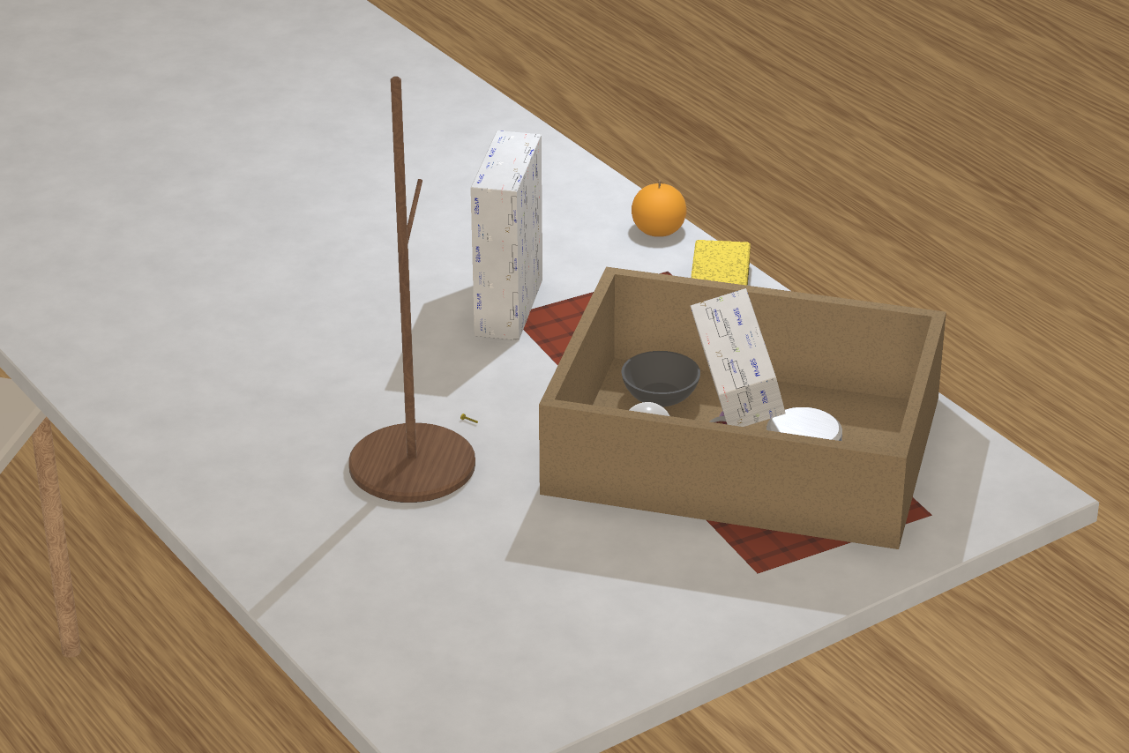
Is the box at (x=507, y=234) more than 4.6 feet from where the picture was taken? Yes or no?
yes
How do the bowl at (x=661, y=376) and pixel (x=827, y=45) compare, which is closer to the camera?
That's the bowl at (x=661, y=376).
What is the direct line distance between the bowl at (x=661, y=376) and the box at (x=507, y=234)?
It's about 0.8 feet.
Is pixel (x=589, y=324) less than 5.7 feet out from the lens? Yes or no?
no
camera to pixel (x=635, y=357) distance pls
About 10.1 feet.
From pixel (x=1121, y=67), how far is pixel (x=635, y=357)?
Roughly 8.9 feet.
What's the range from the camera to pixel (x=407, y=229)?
The camera is 9.3 feet from pixel (x=407, y=229).
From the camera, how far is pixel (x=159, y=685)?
It's about 12.6 feet away.
